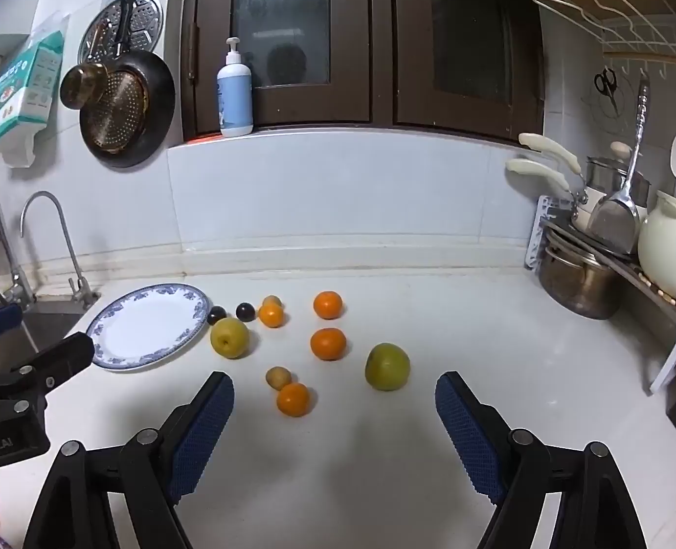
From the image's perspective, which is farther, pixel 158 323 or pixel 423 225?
pixel 423 225

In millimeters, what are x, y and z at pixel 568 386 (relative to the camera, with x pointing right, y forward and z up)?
(295, 281, -137)

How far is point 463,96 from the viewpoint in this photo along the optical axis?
1.602 feet

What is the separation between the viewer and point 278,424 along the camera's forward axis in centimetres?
26.4

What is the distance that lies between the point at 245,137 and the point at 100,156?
294mm

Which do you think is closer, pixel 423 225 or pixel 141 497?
pixel 141 497

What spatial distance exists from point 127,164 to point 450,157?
593mm

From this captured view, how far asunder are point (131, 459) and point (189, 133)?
0.60m

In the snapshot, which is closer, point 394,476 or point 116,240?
point 394,476

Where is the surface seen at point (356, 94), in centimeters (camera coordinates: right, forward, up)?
(3.6, 48.9, 33.7)

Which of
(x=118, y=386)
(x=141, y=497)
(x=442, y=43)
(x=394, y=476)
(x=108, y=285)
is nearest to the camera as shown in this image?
(x=141, y=497)

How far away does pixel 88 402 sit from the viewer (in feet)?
0.82

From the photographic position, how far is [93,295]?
48.0 cm

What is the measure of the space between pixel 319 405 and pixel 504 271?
1.570ft

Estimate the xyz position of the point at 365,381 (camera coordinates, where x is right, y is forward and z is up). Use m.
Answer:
(0.030, 0.318, -0.118)

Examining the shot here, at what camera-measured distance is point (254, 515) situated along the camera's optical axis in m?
0.18

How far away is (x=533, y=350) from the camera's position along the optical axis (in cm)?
34.9

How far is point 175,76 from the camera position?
0.41 m

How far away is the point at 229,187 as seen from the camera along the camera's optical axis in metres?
0.49

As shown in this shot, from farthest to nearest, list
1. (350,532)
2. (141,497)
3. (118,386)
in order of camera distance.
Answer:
(118,386)
(350,532)
(141,497)

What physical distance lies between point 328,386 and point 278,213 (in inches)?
12.85

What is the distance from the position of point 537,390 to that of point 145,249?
2.325 ft

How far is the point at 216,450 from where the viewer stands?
9.05 inches
